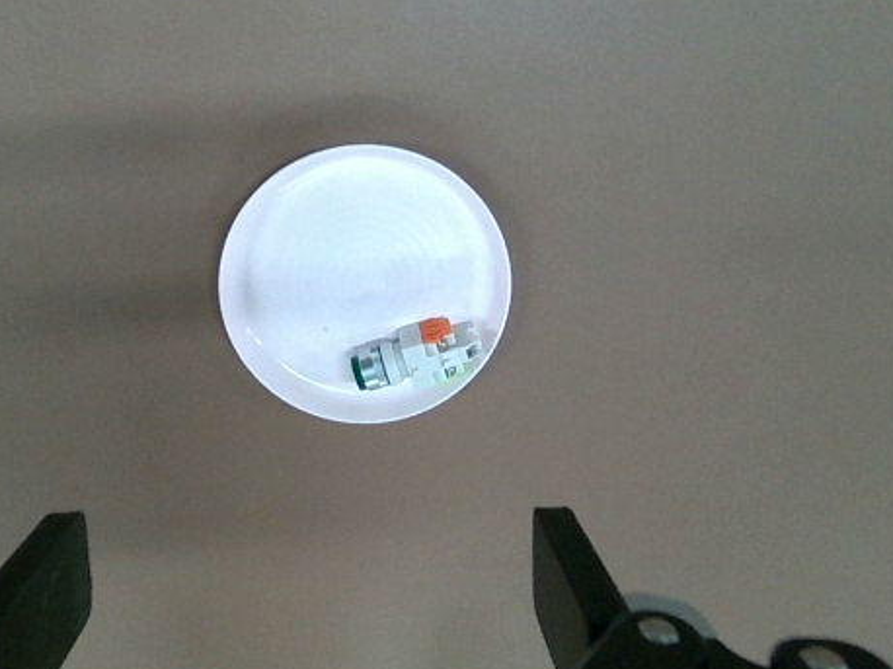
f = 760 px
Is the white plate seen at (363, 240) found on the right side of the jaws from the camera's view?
yes
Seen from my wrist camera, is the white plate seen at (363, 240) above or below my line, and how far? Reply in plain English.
Moving 28 mm up aligns it.
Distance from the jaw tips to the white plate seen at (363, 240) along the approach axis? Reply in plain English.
About 321 mm.
